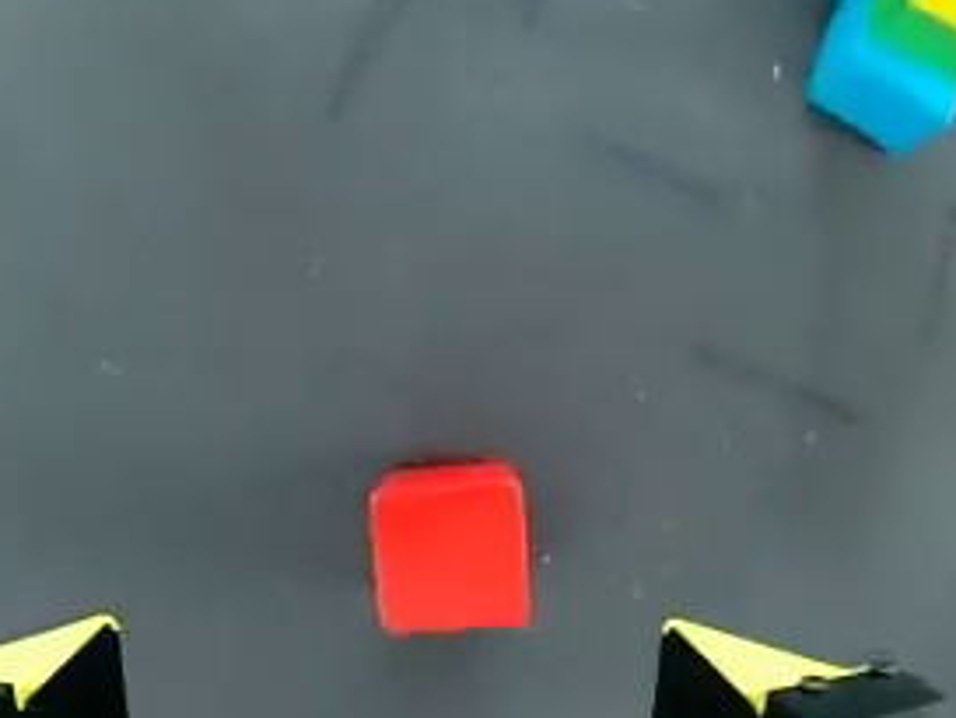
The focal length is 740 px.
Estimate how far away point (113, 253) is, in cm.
18.1
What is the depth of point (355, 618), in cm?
17.3
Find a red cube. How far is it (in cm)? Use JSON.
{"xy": [449, 558], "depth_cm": 14.1}
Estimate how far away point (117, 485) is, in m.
0.180
